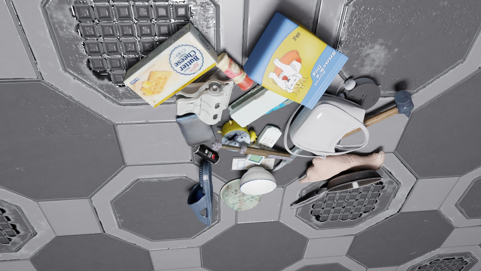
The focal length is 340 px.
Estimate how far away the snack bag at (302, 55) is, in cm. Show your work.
Endpoints: (257, 41), (329, 85)
Real span ≈ 19.8 cm
Span in pixels = √((329 − 257)² + (85 − 41)²) = 84 px
Depth = focal length × real span / span in pixels = 340 × 19.8 / 84 = 80.1 cm
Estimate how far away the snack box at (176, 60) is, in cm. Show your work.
Endpoints: (137, 94), (207, 40)
Real span ≈ 21.1 cm
Span in pixels = √((207 − 137)² + (94 − 40)²) = 88 px
Depth = focal length × real span / span in pixels = 340 × 21.1 / 88 = 81.5 cm
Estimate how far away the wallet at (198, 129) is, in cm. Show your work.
Endpoints: (189, 114), (203, 144)
Real span ≈ 9.5 cm
Span in pixels = √((203 − 189)² + (144 − 114)²) = 33 px
Depth = focal length × real span / span in pixels = 340 × 9.5 / 33 = 97.9 cm
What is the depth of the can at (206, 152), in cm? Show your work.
Endpoints: (194, 146), (218, 160)
Real span ≈ 8.7 cm
Span in pixels = √((218 − 194)² + (160 − 146)²) = 28 px
Depth = focal length × real span / span in pixels = 340 × 8.7 / 28 = 105.6 cm
